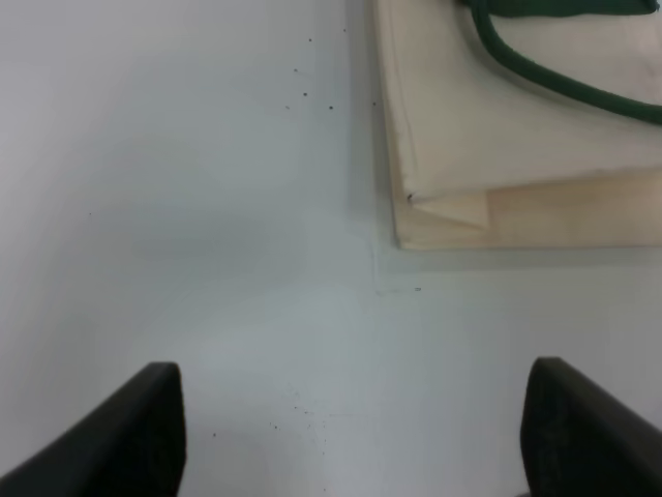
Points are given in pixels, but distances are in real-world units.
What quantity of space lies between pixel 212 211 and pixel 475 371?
0.631 feet

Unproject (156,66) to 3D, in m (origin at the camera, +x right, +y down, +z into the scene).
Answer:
(-0.134, -0.138, 0.471)

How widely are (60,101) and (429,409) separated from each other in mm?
330

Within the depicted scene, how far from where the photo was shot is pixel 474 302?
0.384m

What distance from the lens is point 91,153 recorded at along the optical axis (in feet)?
1.404

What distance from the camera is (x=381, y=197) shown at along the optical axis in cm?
42.1

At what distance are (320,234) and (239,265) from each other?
0.182ft

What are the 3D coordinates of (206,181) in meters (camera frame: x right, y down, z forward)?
(-0.087, -0.047, 0.420)

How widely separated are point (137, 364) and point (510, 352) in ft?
0.703

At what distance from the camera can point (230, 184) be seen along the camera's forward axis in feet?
1.377

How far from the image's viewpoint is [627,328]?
1.249 feet

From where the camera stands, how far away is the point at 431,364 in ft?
1.189

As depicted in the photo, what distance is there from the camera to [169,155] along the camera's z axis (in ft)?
1.408

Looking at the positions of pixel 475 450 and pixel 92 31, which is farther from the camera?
pixel 92 31

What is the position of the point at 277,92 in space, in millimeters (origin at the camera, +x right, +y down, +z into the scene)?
(-43, -117, 461)

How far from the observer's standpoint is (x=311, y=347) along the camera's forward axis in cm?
36.5

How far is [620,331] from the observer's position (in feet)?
1.244

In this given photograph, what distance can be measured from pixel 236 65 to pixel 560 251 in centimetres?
26.8

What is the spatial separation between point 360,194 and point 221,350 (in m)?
0.139

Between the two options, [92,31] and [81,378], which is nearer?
[81,378]
